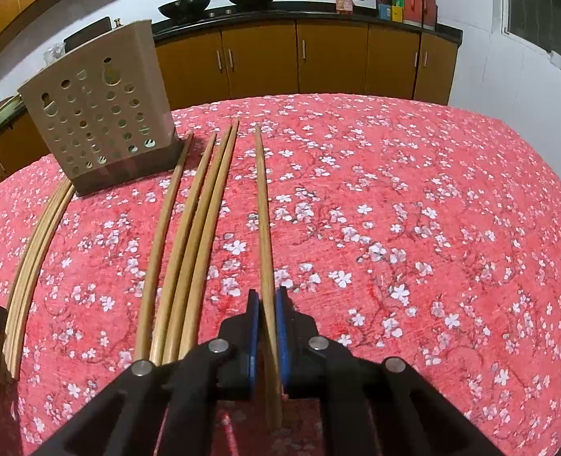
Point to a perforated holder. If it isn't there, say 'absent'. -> (99, 113)
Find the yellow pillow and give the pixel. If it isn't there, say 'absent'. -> absent
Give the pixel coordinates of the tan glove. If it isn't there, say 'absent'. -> absent
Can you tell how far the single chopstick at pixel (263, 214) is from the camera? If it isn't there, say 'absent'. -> 16.8 cm
